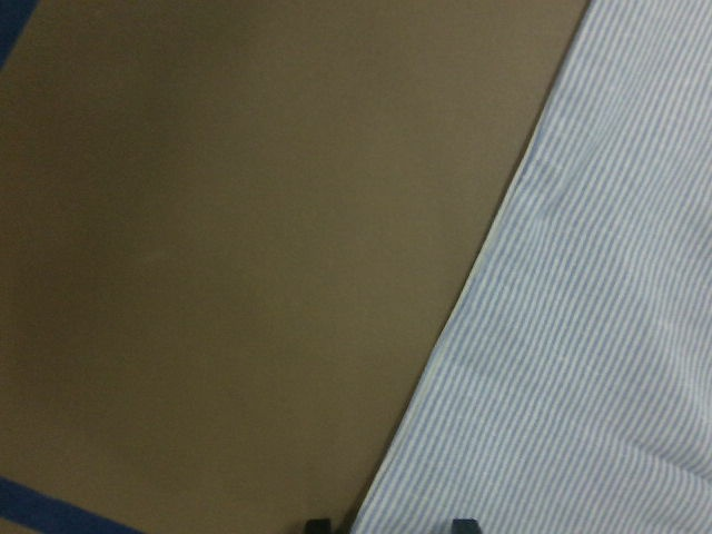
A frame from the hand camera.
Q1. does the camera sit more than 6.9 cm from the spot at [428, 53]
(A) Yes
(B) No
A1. (A) Yes

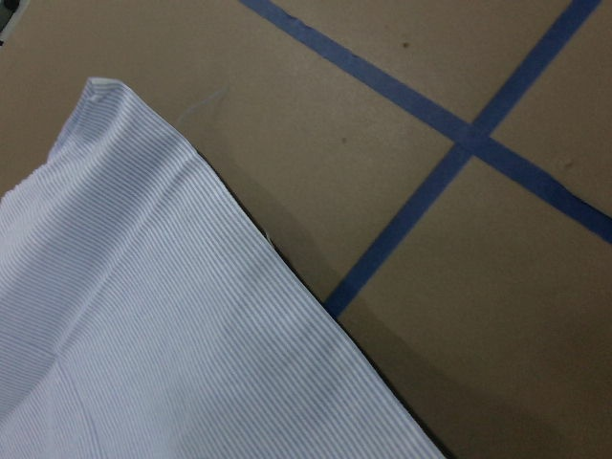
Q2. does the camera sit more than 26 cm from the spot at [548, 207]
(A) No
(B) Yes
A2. (A) No

